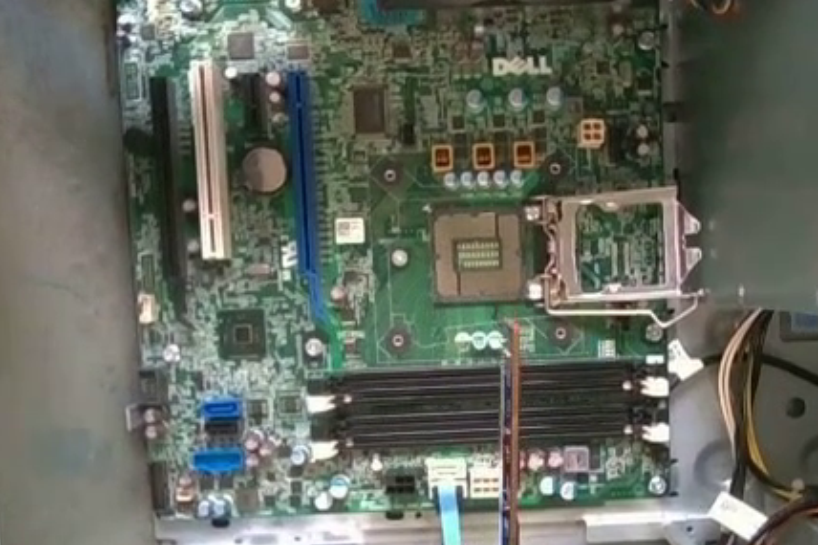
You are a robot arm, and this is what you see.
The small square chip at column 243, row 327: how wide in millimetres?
Somewhere near 22 millimetres.

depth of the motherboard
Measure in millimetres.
About 343 millimetres from the camera.

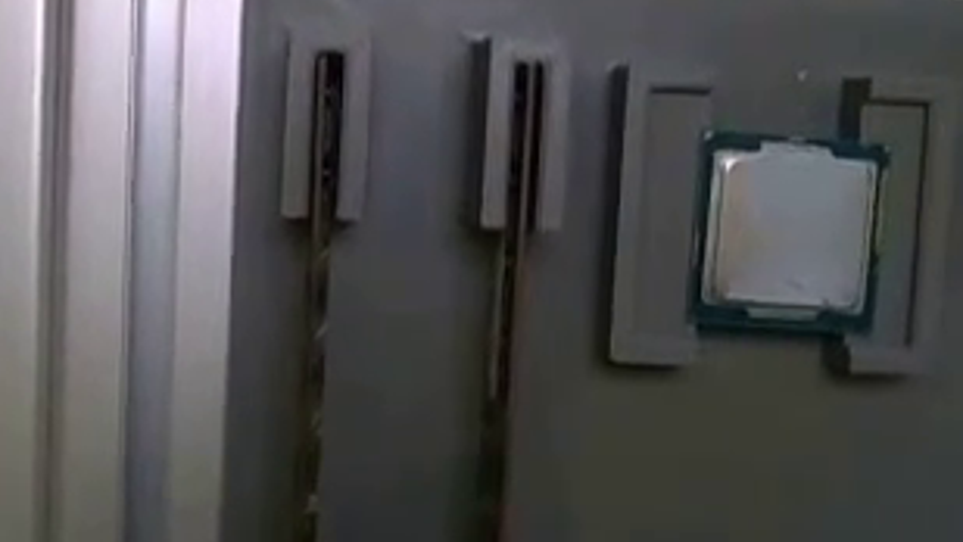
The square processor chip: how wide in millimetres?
Somewhere near 34 millimetres.

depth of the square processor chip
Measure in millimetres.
About 232 millimetres from the camera.

